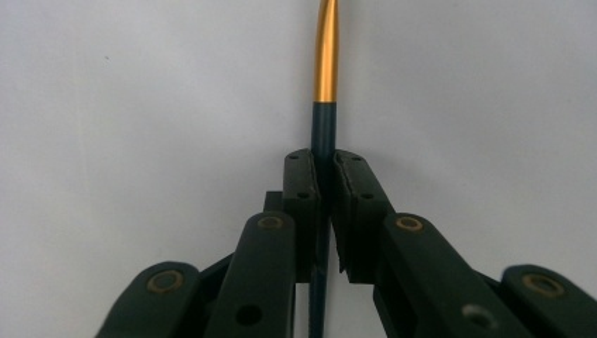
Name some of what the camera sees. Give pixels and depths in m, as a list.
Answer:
- dark shaft (324, 138): 0.089 m

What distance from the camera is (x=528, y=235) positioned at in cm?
11.4

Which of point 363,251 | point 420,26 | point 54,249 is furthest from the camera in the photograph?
point 54,249

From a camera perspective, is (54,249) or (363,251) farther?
(54,249)

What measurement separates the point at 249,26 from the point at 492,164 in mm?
98

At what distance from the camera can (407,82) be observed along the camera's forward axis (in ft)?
0.343

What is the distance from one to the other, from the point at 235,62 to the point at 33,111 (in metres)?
0.077

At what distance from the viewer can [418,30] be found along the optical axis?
101 mm

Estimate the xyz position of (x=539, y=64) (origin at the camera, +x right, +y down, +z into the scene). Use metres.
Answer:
(0.081, -0.035, 0.102)

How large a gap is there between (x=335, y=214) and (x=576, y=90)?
0.094m

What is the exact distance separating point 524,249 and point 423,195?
4.5 centimetres

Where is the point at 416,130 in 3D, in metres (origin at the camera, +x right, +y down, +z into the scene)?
(0.042, -0.014, 0.108)

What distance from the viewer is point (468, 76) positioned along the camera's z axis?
103 millimetres

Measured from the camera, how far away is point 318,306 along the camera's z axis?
0.332ft

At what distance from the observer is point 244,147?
4.38 inches

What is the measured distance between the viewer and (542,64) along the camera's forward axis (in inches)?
4.00

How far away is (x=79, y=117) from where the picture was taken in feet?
0.364

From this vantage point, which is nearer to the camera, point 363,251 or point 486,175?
point 363,251
